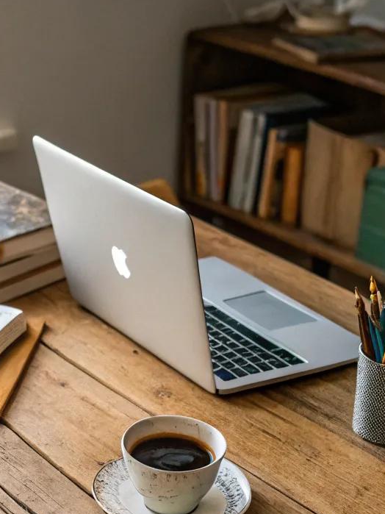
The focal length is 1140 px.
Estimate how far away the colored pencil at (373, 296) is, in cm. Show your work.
Edges: (372, 276), (375, 321)
True size across the line of sight ≈ 5.5 cm
Size in pixels = √((375 − 372)² + (321 − 276)²) = 45 px
Depth = focal length × true size ÷ size in pixels = 1140 × 5.5 ÷ 45 = 139.3 cm
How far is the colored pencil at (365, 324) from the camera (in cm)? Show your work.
Edges: (359, 292), (369, 358)
True size across the line of sight ≈ 8.1 cm
Size in pixels = √((369 − 359)² + (358 − 292)²) = 67 px
Depth = focal length × true size ÷ size in pixels = 1140 × 8.1 ÷ 67 = 137.8 cm
